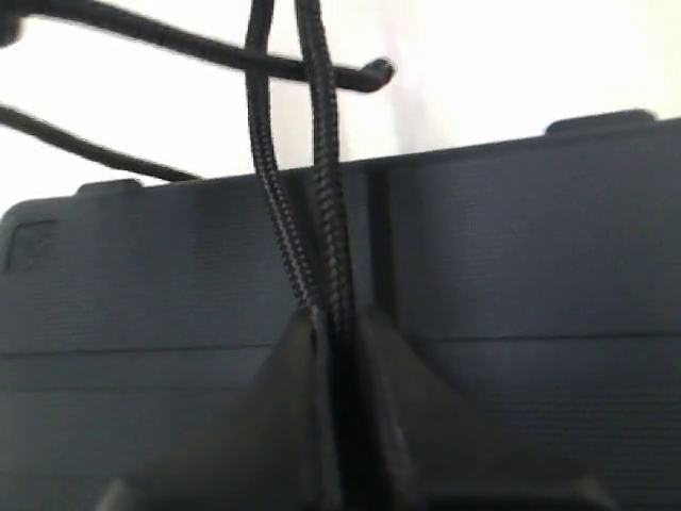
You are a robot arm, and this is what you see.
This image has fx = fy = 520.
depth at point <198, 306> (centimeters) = 15.5
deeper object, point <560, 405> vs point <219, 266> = point <219, 266>
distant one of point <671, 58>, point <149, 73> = point <149, 73>
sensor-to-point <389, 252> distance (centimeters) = 13.8
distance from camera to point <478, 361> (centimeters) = 12.3
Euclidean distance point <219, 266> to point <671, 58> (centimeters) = 18.6
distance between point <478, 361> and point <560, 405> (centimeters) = 1.9
